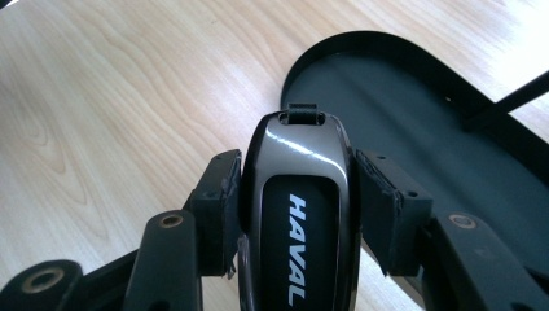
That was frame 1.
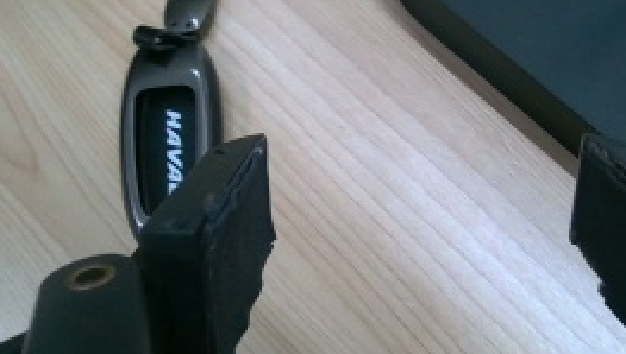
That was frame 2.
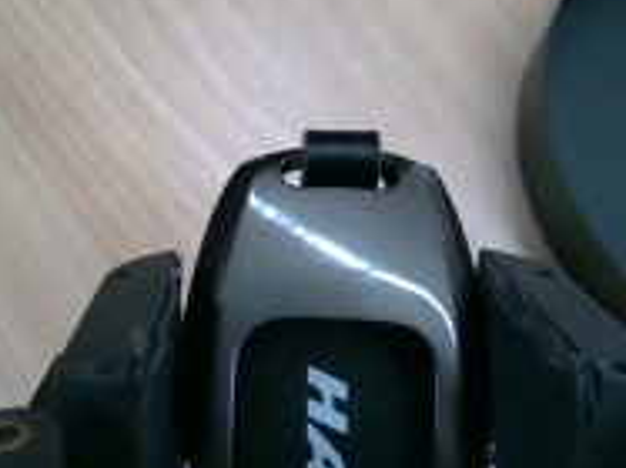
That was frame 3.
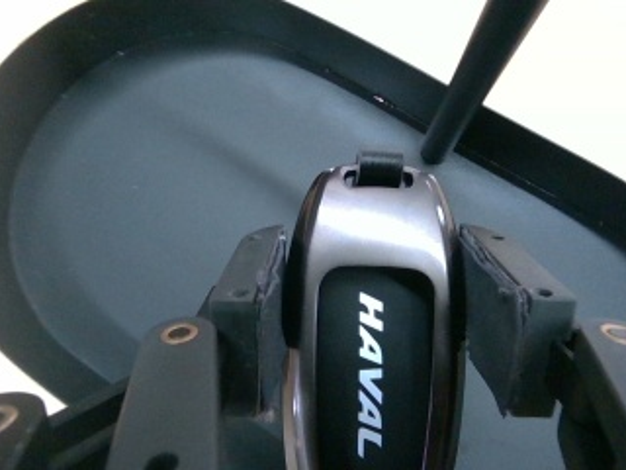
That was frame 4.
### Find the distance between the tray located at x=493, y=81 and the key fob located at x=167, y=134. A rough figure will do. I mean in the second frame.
5 inches.

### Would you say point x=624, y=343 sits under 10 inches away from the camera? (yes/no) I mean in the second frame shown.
Yes.

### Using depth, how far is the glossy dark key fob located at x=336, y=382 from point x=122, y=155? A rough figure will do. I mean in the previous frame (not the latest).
7 inches.

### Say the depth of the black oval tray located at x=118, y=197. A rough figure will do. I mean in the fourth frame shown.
7 inches.

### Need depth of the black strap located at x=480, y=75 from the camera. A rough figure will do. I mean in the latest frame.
4 inches.

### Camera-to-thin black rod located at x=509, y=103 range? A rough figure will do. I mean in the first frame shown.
8 inches.

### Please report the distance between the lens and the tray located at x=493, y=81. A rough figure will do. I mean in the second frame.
9 inches.

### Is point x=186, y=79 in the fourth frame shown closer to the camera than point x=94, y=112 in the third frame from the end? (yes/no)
Yes.

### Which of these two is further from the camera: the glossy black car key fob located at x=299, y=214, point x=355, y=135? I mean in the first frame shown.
Point x=355, y=135.

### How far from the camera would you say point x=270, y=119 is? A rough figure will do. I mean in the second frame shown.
9 inches.

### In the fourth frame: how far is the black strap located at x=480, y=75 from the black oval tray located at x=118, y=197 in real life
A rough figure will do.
6 inches.

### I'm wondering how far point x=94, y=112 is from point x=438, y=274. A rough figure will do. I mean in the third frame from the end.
6 inches.

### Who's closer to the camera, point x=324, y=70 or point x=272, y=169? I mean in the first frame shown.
Point x=272, y=169.

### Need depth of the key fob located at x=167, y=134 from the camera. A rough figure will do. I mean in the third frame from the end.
9 inches.

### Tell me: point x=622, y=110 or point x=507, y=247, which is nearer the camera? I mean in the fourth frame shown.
Point x=507, y=247.

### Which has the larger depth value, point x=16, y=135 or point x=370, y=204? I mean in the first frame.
Point x=16, y=135.

